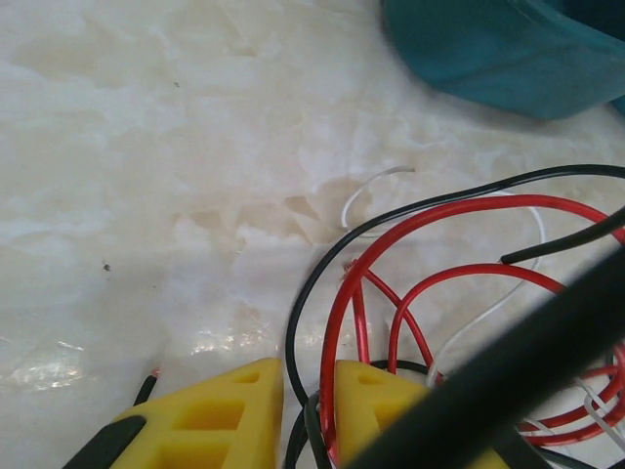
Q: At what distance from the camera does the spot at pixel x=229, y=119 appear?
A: 6 in
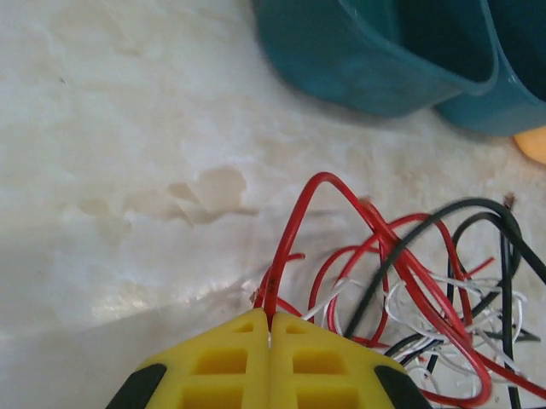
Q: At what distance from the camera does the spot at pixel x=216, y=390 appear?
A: 2 in
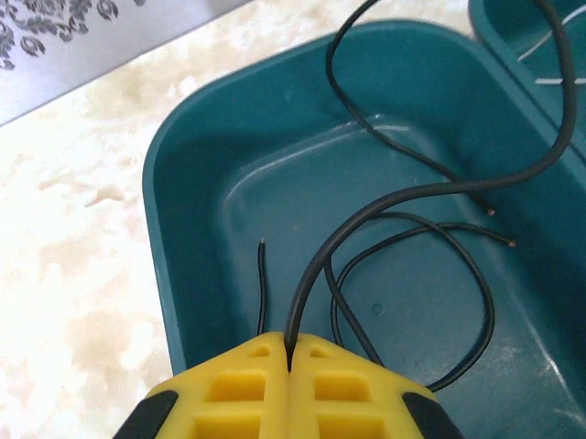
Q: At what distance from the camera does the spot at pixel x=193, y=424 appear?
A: 2 in
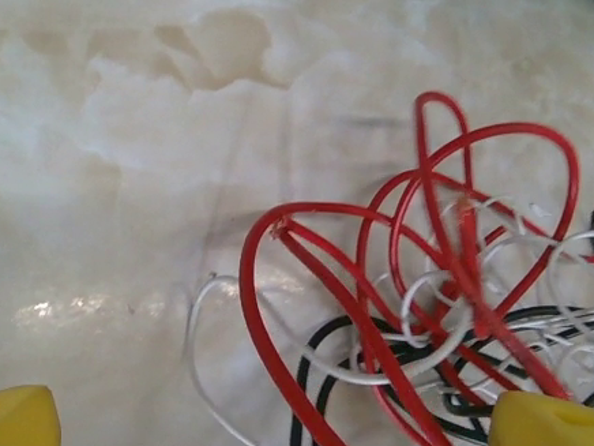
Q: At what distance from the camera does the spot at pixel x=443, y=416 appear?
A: 8 in
